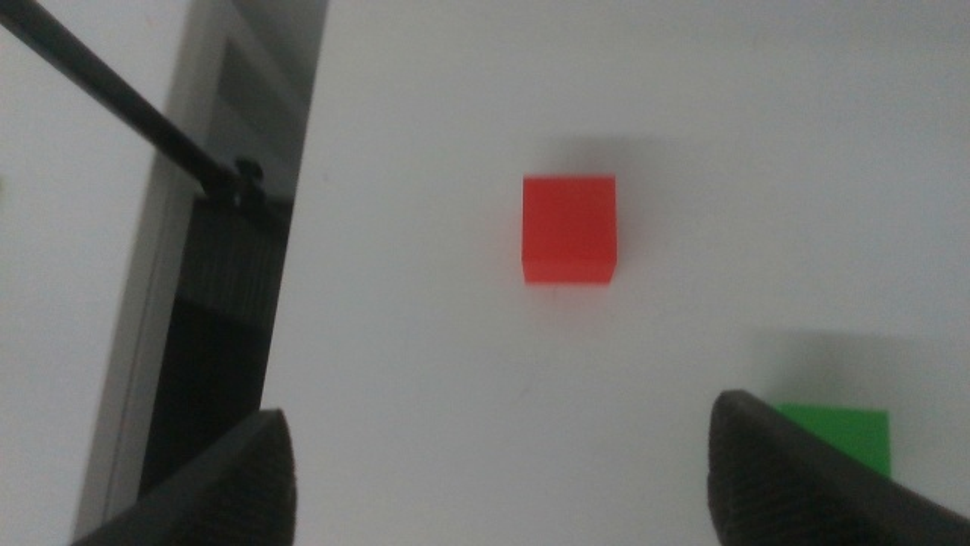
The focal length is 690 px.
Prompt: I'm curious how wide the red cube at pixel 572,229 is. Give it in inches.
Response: approx. 1.9 in

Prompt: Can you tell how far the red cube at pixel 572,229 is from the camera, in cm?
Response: approx. 35.4 cm

